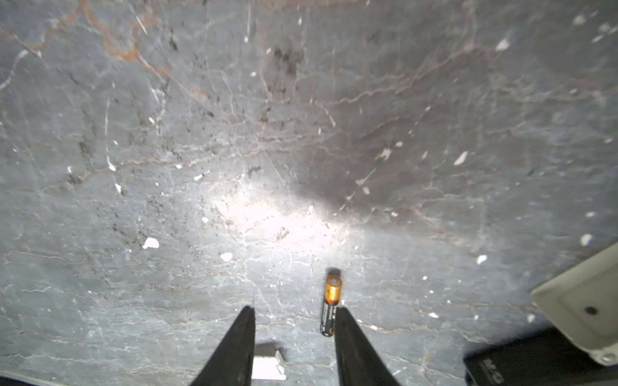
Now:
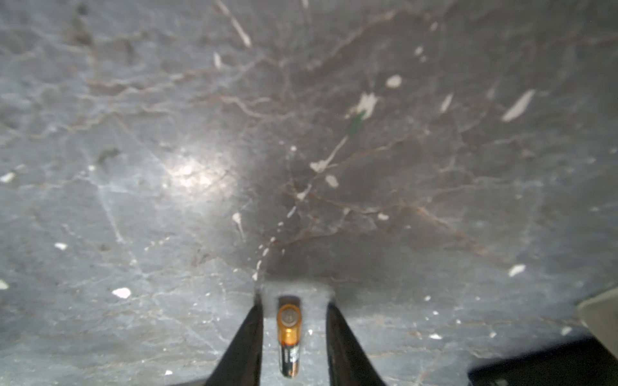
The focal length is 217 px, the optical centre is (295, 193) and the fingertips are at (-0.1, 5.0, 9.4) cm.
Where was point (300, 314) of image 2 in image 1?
[339, 282]
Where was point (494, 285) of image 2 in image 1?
[469, 270]
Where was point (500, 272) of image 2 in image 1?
[471, 260]
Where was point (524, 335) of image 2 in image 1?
[500, 320]
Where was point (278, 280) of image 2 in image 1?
[327, 254]
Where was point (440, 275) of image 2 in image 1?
[432, 259]
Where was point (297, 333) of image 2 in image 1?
[339, 293]
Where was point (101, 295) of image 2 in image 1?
[213, 257]
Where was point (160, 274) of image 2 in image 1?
[255, 244]
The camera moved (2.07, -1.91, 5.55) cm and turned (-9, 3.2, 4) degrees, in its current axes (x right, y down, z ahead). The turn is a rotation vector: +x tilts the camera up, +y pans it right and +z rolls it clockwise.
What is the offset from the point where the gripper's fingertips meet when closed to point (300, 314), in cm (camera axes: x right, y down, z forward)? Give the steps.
In image 1: (339, 282)
Lens distortion: small
Without the rotation = (339, 282) rotated by (9, -3.2, -4) degrees = (329, 241)
Disparity in y = 241 − 314 = -73 px
Pixels from centre = 241 − 193 = 48 px
Depth = (focal length × move down − pixels from centre × move ahead) / disparity = (217 × (-1.91) − 48 × 5.55) / (-73) = (-414.47 − 266.4) / (-73) = -680.87 / (-73) = 9.3 cm
Right of the camera ≈ 0.2 cm
Down from the camera ≈ 4.9 cm
Offset = (right, down, depth) − fingertips = (0.2, 4.9, 9.3) − (-0.1, 5.0, 9.4) = (0.3, -0.1, -0.1) cm
Between the fingers? yes
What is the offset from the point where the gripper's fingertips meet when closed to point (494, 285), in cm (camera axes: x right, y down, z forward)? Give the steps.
In image 1: (469, 270)
Lens distortion: small
Without the rotation = (469, 270) rotated by (9, -3.2, -4) degrees = (448, 220)
Disparity in y = 220 − 285 = -65 px
Pixels from centre = 220 − 193 = 27 px
Depth = (focal length × move down − pixels from centre × move ahead) / disparity = (217 × (-1.91) − 27 × 5.55) / (-65) = (-414.47 − 149.85) / (-65) = -564.32 / (-65) = 8.7 cm
Right of the camera ≈ 8.0 cm
Down from the camera ≈ 3.4 cm
Offset = (right, down, depth) − fingertips = (8.0, 3.4, 8.7) − (-0.1, 5.0, 9.4) = (8.1, -1.6, -0.7) cm
Between the fingers? no
